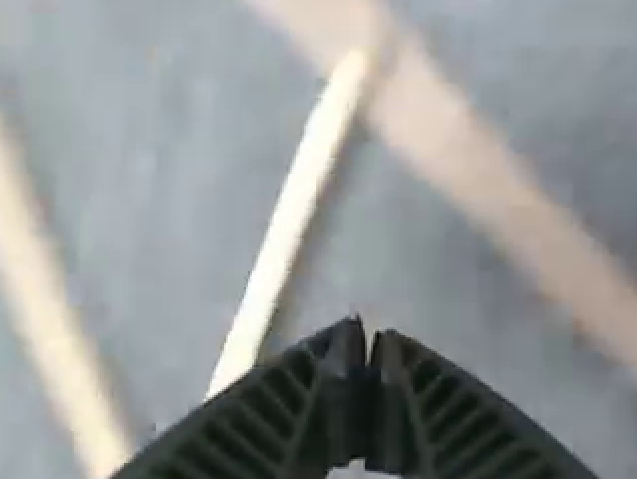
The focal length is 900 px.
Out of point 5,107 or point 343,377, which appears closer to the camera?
point 343,377

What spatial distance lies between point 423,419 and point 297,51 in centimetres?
8.3

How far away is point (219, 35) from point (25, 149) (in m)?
0.041

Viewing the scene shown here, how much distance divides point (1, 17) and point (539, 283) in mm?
109

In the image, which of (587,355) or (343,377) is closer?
(343,377)

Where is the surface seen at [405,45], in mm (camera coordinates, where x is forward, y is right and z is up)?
(165, 16, 36)

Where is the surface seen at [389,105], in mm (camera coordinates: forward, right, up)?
(165, 13, 25)

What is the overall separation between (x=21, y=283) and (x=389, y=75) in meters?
0.076

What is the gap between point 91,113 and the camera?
17.0 cm

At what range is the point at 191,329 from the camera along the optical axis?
0.557 ft

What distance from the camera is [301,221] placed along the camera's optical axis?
167mm

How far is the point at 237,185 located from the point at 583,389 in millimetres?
74

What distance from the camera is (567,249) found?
16.3cm

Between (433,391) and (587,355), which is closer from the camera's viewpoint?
(433,391)

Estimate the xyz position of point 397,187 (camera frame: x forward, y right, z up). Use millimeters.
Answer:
(166, 15, 10)

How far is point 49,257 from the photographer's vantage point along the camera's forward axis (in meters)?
0.172

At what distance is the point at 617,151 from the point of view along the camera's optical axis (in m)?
0.162

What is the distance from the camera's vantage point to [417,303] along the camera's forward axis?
16.6cm

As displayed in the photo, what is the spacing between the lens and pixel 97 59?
0.170 meters

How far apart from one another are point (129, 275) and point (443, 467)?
0.087 metres

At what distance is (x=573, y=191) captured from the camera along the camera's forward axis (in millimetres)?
163
